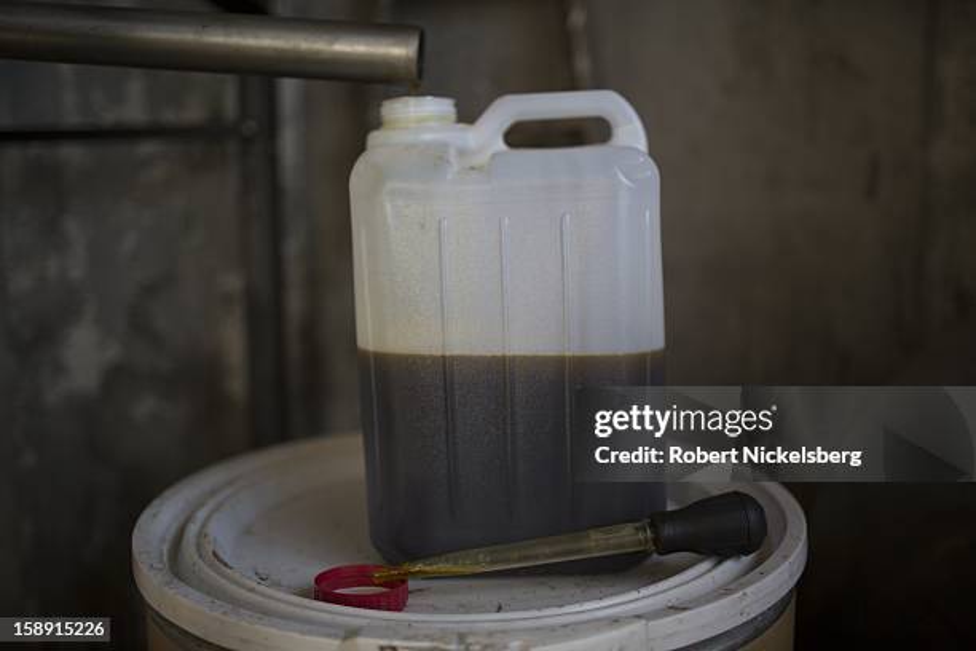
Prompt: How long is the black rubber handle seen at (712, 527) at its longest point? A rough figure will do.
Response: 86 mm

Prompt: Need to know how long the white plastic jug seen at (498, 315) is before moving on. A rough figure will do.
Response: 358 mm

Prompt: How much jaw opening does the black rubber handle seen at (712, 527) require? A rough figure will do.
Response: 44 mm

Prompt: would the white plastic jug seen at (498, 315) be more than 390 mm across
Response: No

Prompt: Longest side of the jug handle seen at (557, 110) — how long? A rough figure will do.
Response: 130 mm

